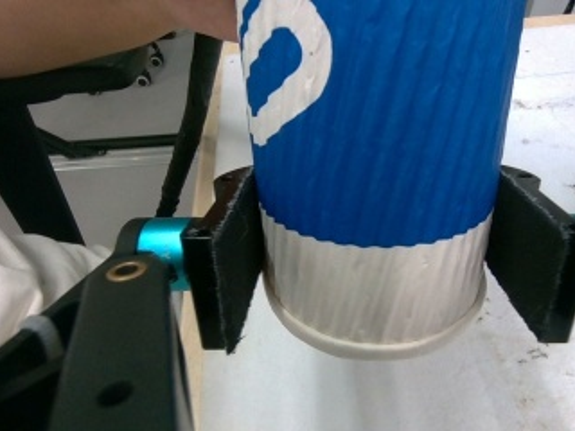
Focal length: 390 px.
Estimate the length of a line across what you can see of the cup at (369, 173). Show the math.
True span ≈ 5.4 cm
Edges: (256, 173), (498, 173)
Span in the image = 498 − 256 = 242 px
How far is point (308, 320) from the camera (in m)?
0.092
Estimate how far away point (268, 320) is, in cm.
20.9
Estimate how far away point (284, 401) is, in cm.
17.8
